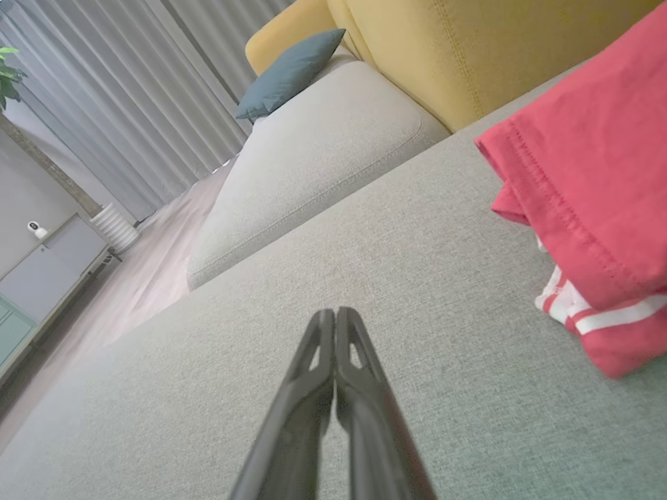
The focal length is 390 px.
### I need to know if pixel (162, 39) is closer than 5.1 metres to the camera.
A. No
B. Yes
B.

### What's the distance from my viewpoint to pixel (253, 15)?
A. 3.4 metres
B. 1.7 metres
A.

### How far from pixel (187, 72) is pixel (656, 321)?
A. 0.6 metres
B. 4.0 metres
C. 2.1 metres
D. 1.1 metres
B.

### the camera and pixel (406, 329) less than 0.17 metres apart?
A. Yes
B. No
B.

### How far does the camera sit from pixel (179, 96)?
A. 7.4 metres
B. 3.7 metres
B.

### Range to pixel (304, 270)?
0.4 metres.

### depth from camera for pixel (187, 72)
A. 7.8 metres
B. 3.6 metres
B.

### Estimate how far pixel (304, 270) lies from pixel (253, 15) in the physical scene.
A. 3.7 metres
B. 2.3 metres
A.

